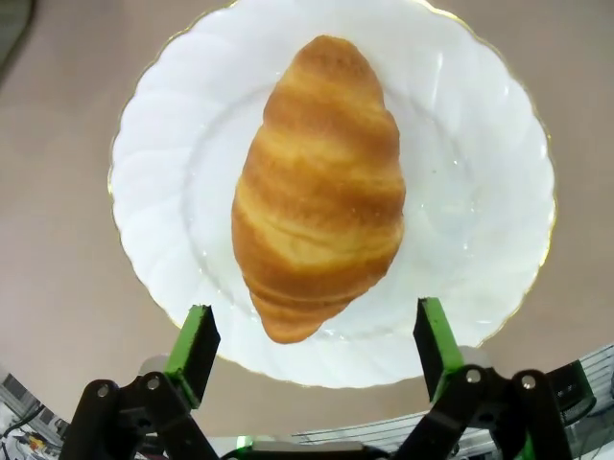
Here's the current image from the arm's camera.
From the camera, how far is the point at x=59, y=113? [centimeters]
roughly 15 cm
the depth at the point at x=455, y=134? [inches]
roughly 5 in
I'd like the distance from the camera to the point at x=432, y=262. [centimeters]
roughly 16 cm
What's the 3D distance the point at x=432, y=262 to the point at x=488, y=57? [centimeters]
roughly 10 cm
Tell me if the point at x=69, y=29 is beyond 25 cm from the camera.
no
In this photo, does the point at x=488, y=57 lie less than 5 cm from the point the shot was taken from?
no
